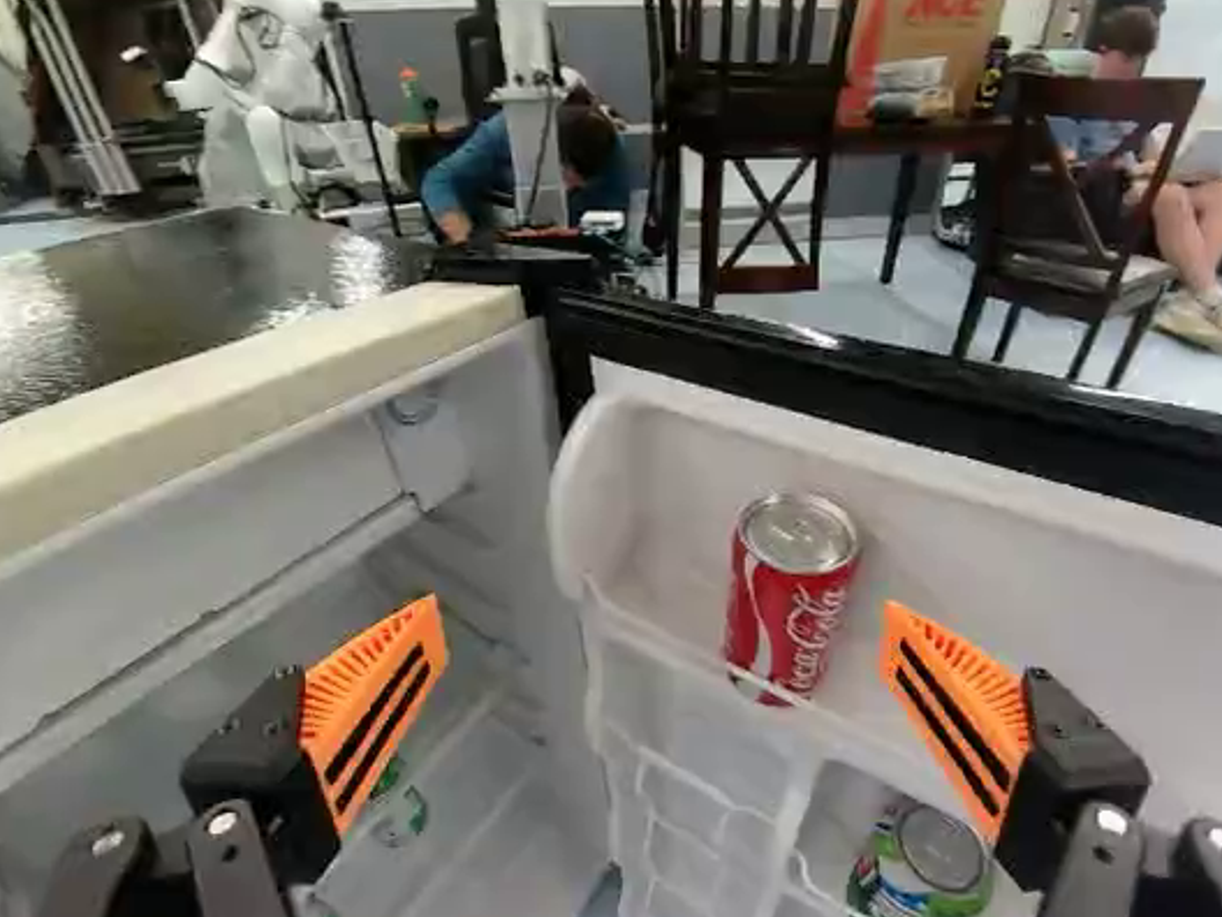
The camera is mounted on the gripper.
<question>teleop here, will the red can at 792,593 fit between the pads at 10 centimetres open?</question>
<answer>Yes.</answer>
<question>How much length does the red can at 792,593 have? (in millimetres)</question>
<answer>103 millimetres.</answer>
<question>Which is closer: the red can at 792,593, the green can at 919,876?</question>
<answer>The red can.</answer>
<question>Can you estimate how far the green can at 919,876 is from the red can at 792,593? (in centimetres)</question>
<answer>20 centimetres.</answer>
